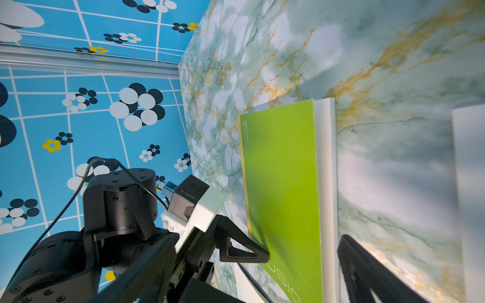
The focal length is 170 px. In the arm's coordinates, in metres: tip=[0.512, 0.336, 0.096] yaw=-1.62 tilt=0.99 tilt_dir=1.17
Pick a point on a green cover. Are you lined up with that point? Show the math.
Green cover: pixel (276, 131)
Going straight down, the gripper lands at: (331, 204)
Gap right in the image ≈ -0.063 m
Gap up in the image ≈ 0.052 m
Image right, in the arm's axes = (cos(yaw), sin(yaw)) = (cos(-1.62), sin(-1.62)) = (-0.049, -0.999)
Image up, in the arm's axes = (-sin(yaw), cos(yaw)) = (0.999, -0.049)
Move = gap right × image right + gap up × image up = -0.063 × (-0.049, -0.999) + 0.052 × (0.999, -0.049) = (0.055, 0.060) m
Goal = tip + move = (0.512, 0.336) + (0.055, 0.060) = (0.567, 0.396) m
Distance to move = √(0.055² + 0.060²) = 0.081 m
Lined up (within 0.02 m)? 0.081 ≥ 0.02, so no
